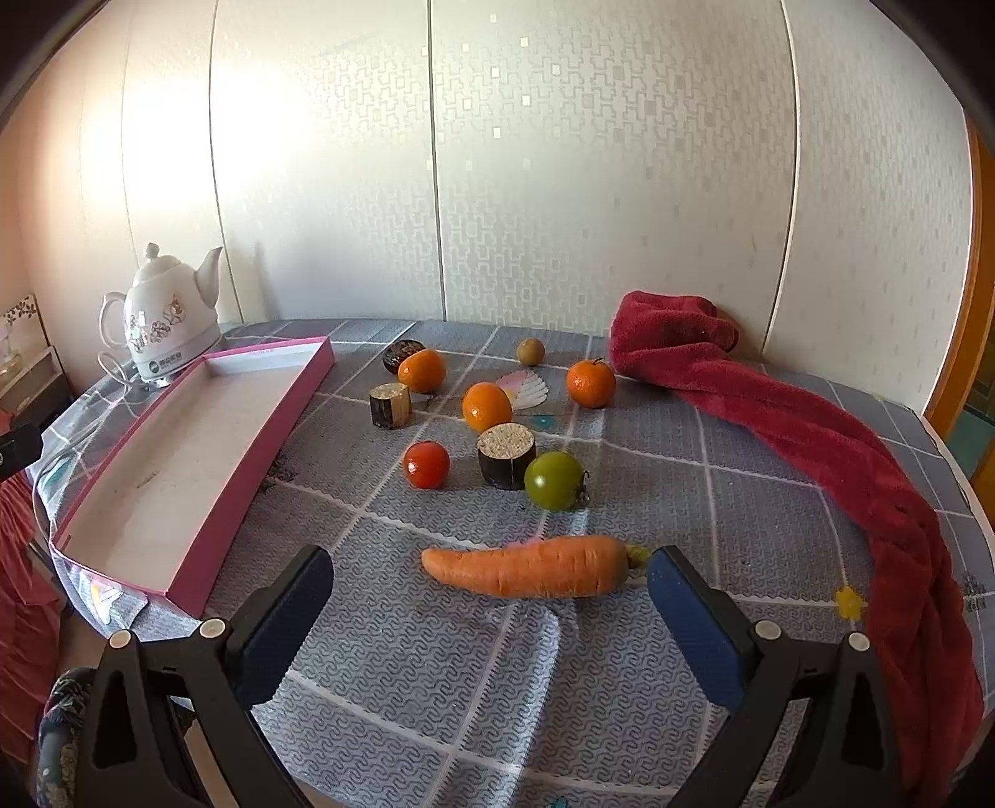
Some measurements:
Is the green tomato at (554, 478) narrow enough to be grasped by fingers that can open only to 0.8 inches? Return a boolean. False
Judging by the photo, is the red tomato at (426, 461) more to the left or more to the right than the red towel at (675, 343)? left
depth check: moving the red tomato at (426, 461) to the small brown fruit at (530, 352), does it go closer to the camera or farther from it? farther
